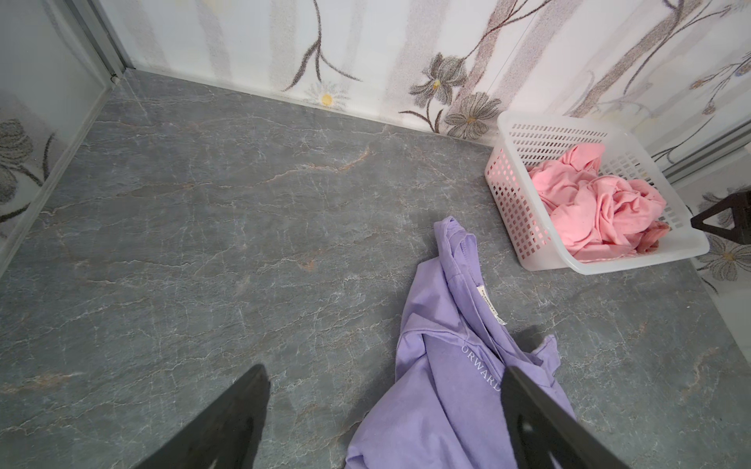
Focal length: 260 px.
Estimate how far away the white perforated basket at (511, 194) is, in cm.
46.1
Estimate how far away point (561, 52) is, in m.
0.443
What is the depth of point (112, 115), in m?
0.350
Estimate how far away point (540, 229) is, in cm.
37.2
